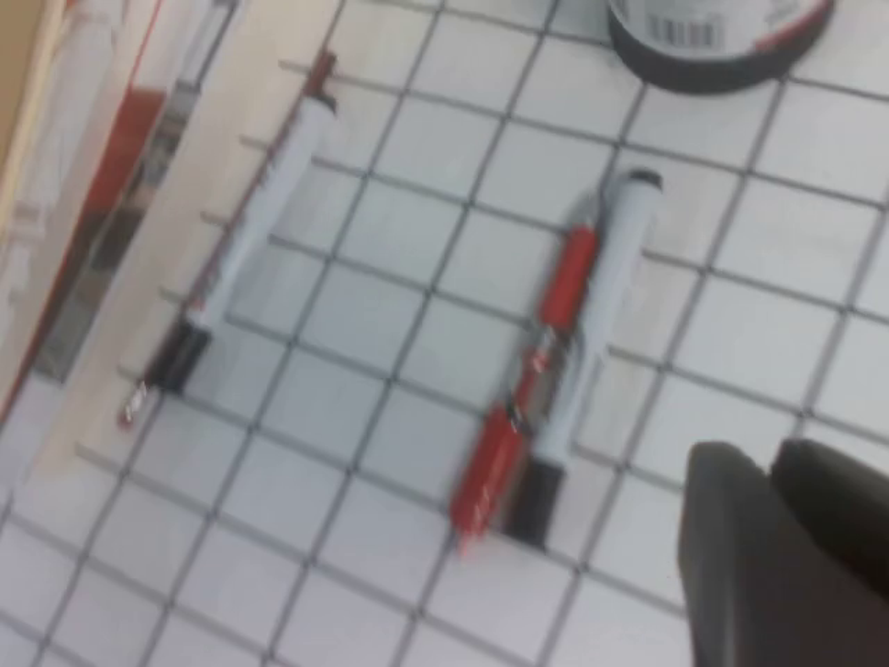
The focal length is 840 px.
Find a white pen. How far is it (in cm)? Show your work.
Position in the image: (631, 209)
Edges: (519, 539), (644, 170)
Size in pixels = sqrt((644 - 519)^2 + (539 - 170)^2) = 390 px
Physical size ≈ 14.8 cm
Distance = focal length * physical size / size in pixels = 840 * 14.8 / 390 = 31.9 cm
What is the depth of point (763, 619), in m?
0.065
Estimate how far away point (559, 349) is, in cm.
31.5
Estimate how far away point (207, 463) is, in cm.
35.7
